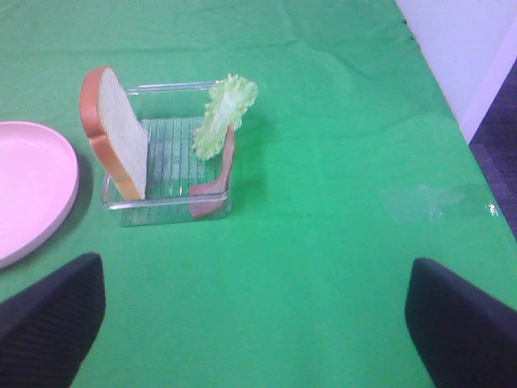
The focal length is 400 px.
If only the gripper can be moved, which way, left or right, should it go in the camera image to line up with the orange crust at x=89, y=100?
Left.
When the wrist drifts right in the image from above the ruffled pale green lettuce leaf, is it going toward or away from the orange crust?
Away from.
